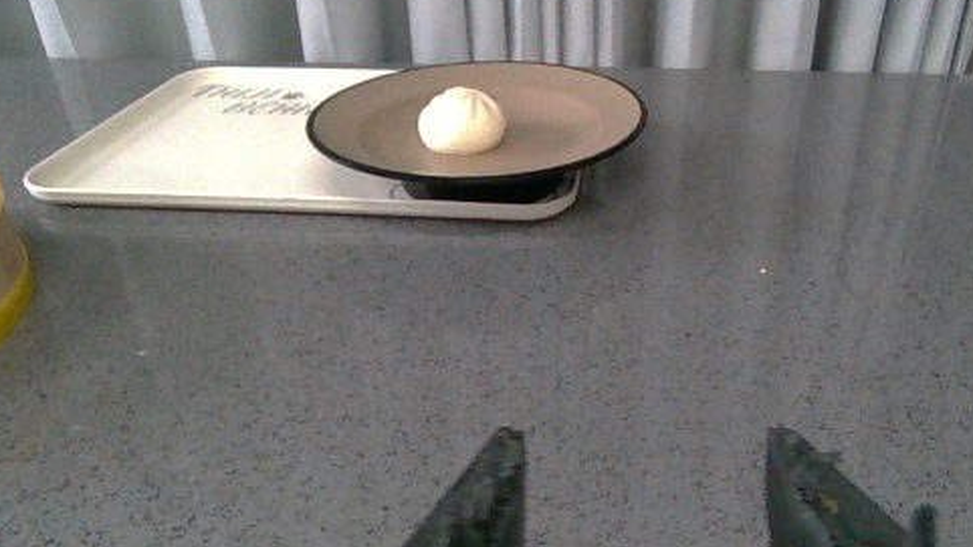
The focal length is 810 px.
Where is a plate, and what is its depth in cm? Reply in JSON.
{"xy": [570, 118], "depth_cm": 58.3}
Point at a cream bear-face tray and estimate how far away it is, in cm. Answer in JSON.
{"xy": [214, 140], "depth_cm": 62.6}
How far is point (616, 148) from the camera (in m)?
0.485
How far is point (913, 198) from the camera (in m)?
0.541
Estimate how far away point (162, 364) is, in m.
0.387
